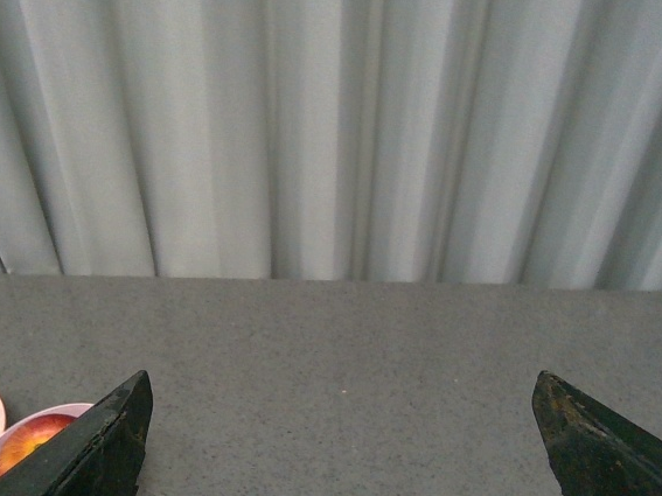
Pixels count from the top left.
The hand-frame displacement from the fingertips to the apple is 0.215 metres left, 0.222 metres down and 0.184 metres forward.
